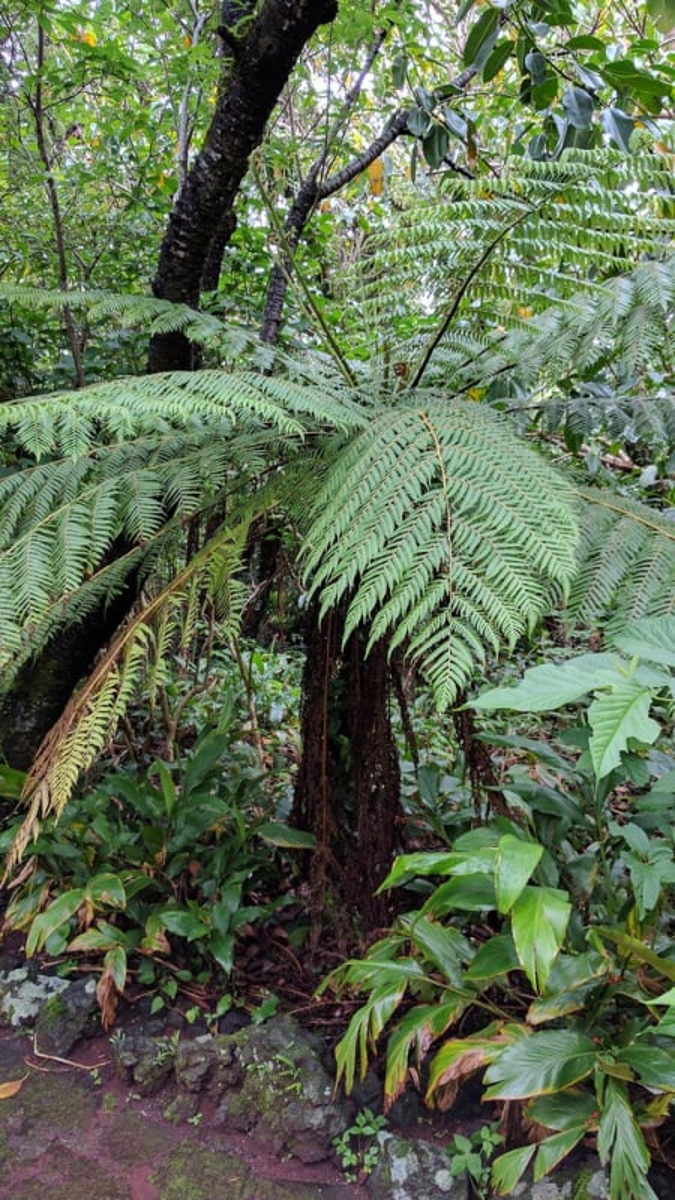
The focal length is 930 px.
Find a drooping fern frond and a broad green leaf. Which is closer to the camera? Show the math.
Drooping fern frond: pixel (441, 536), depth ≈ 201.9 cm
Broad green leaf: pixel (554, 684), depth ≈ 168.3 cm
Compare the depths: 168.3 < 201.9
Answer: broad green leaf
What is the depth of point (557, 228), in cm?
250.9
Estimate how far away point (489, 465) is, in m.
2.118
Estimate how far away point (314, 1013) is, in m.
2.969
